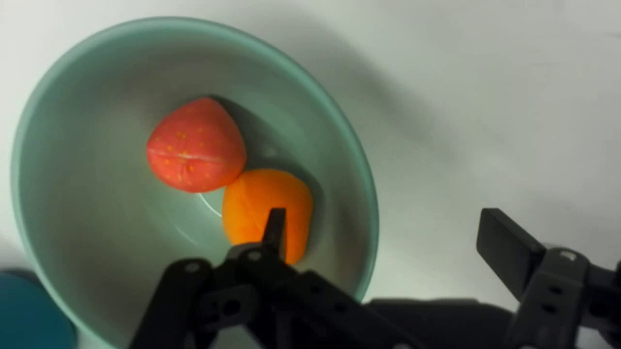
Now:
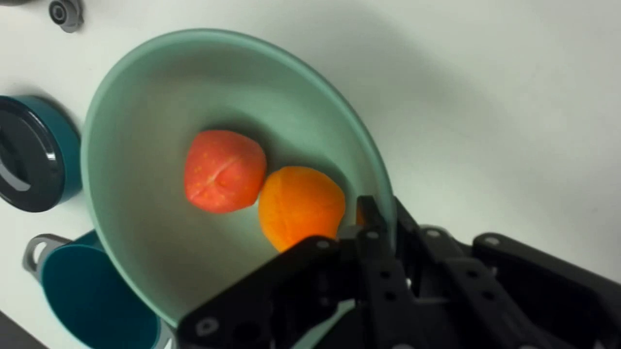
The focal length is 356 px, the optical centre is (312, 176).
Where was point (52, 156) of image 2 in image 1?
out of view
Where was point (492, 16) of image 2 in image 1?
[386, 62]
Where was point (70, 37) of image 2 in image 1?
out of view
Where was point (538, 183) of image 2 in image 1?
[443, 241]
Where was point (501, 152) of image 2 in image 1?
[403, 207]
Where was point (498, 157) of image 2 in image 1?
[400, 213]
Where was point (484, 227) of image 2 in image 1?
[391, 288]
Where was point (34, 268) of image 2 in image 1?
out of view
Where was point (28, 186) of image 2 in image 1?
out of view
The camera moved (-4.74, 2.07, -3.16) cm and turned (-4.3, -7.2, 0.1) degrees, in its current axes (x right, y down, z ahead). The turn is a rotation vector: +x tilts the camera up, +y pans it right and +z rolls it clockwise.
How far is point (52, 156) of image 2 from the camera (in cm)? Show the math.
In image 1: out of view, so can't triangulate
Estimated depth: about 31.9 cm
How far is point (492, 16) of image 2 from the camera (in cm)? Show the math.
In image 1: (386, 62)
Lens distortion: small
Without the rotation = (386, 62) rotated by (4.3, 7.2, -0.1) degrees = (437, 27)
Shift in x = 437 - 492 = -55 px
Pixels from centre = 437 - 312 = 125 px
Depth = (focal length * move right - pixels from centre * move ahead) / shift = (356 * (-4.74) - 125 * (-3.16)) / (-55) = (-1687.44 - (-395)) / (-55) = -1292.44 / (-55) = 23.5 cm
